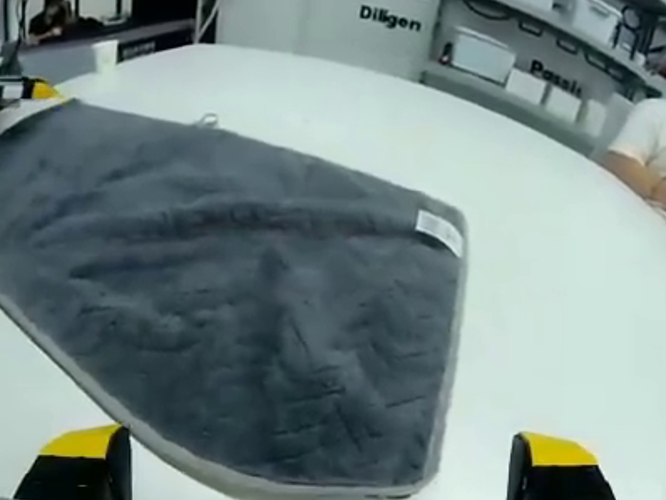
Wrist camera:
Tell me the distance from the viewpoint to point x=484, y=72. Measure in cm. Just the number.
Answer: 189.2
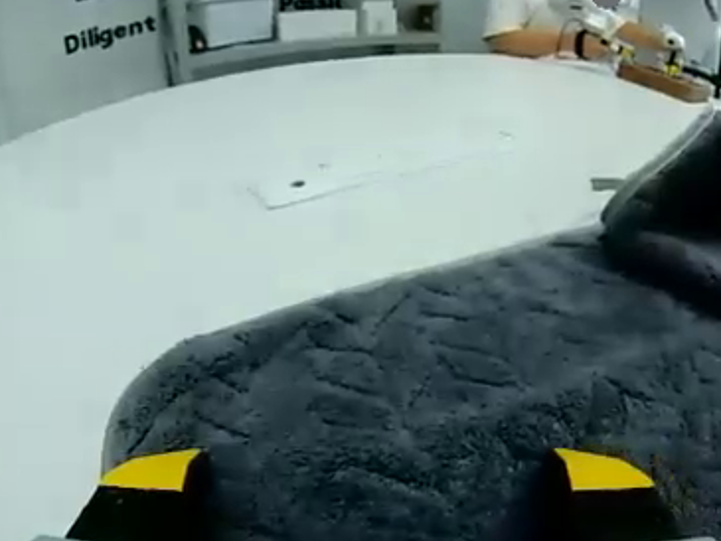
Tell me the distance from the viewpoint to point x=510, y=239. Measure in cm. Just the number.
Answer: 23.0
